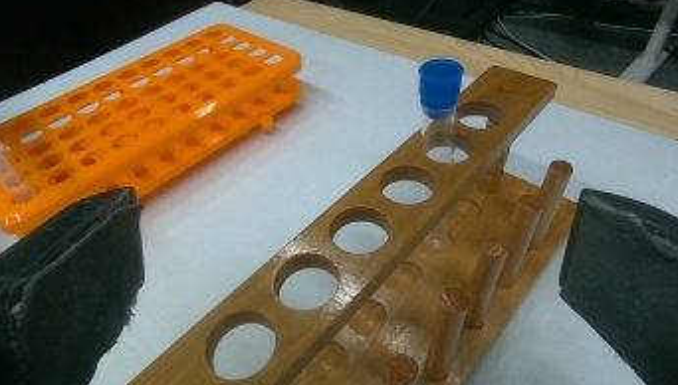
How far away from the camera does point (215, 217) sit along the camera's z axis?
293 millimetres

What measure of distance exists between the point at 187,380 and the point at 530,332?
0.553ft

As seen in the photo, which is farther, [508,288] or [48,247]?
[508,288]

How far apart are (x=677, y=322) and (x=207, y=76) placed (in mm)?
337

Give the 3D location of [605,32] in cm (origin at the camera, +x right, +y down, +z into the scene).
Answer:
(101.2, -60.9, 169.3)

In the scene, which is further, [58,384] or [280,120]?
[280,120]

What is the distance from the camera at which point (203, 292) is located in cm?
25.1

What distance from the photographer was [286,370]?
0.130 m

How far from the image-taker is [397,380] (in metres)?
0.139

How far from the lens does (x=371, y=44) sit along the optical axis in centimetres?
49.1

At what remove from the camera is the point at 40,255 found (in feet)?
0.195

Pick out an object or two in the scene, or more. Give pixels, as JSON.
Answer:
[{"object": "wooden rack", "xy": [383, 231]}]

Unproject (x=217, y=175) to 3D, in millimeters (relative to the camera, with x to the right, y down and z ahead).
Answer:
(-93, -13, 322)

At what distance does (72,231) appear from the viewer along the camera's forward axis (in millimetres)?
65

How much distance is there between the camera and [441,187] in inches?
7.00

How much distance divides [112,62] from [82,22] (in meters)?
0.654

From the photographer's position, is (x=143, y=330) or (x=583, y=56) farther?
(x=583, y=56)

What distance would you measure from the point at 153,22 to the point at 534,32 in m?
1.429
